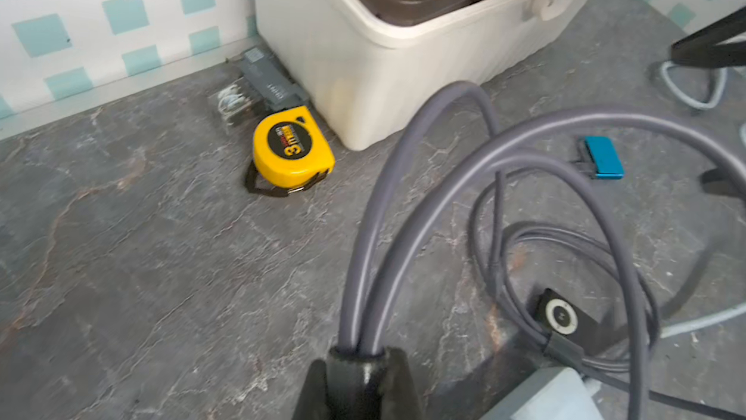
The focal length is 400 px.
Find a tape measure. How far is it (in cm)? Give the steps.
Pixel: (293, 159)
Edges: (270, 115), (296, 191)
Span in the image = √((296 − 270)² + (191 − 115)²) = 80 px
True span ≈ 6.0 cm
Distance = focal length × true span / span in the image = 400 × 6.0 / 80 = 30.0 cm
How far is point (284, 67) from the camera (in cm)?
36.3
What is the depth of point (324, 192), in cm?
31.8
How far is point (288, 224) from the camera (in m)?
0.299
